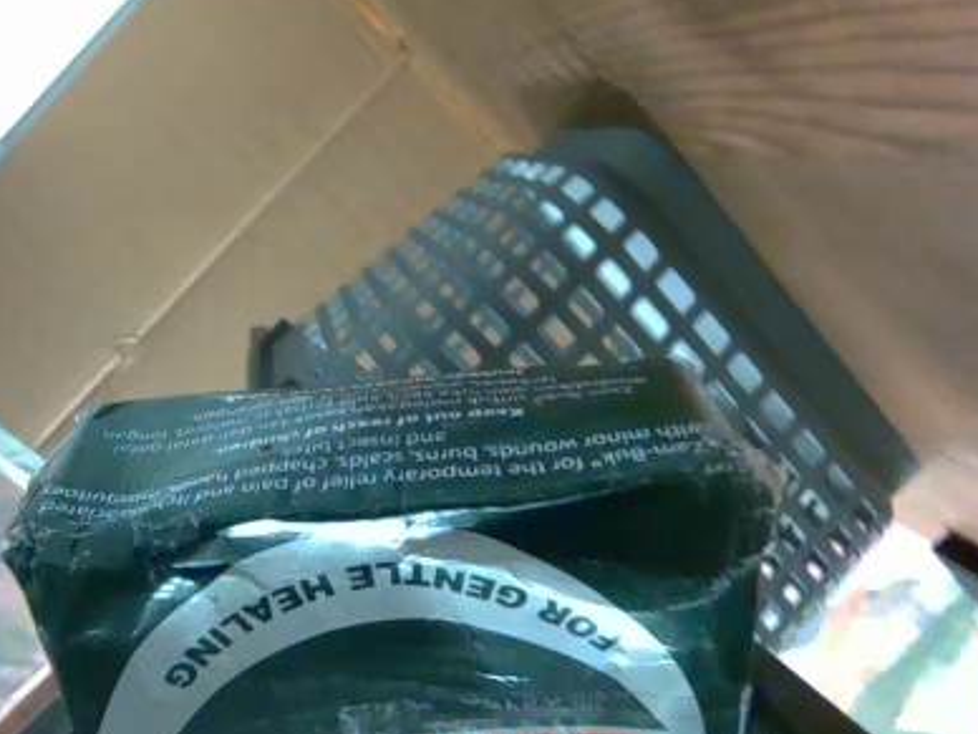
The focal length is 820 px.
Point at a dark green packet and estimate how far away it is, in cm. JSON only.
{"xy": [386, 586], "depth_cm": 6.1}
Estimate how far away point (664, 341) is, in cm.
47.7
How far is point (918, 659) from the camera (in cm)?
116.0
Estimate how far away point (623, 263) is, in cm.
46.2
